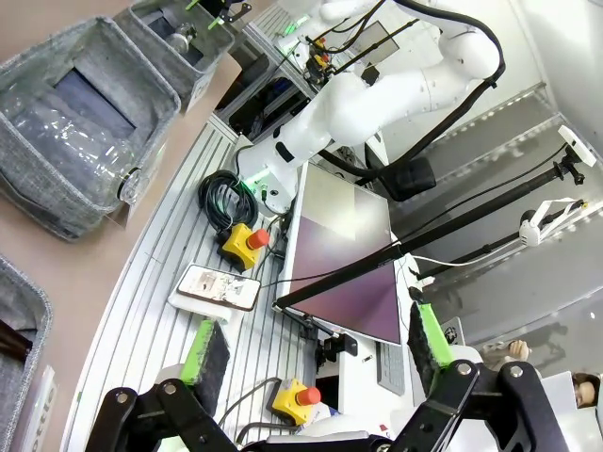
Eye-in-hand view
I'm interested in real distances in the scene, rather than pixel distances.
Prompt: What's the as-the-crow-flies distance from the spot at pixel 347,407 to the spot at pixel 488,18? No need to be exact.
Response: 3316 mm

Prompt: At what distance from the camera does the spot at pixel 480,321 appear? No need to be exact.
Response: 2568 mm

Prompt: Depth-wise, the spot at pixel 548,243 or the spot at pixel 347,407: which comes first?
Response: The spot at pixel 347,407

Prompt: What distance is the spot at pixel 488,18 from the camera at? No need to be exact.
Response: 2375 mm

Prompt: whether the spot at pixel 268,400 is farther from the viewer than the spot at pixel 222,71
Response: No

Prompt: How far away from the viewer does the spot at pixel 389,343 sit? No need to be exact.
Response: 879 mm

